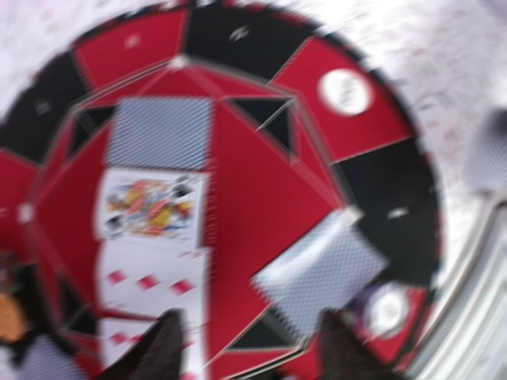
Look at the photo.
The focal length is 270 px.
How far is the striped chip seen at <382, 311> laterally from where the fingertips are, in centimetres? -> 9 centimetres right
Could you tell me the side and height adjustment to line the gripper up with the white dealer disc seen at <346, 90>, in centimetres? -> 9 centimetres right, 7 centimetres up
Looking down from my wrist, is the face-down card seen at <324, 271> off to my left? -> nope
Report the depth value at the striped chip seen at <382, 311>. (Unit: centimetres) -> 16 centimetres
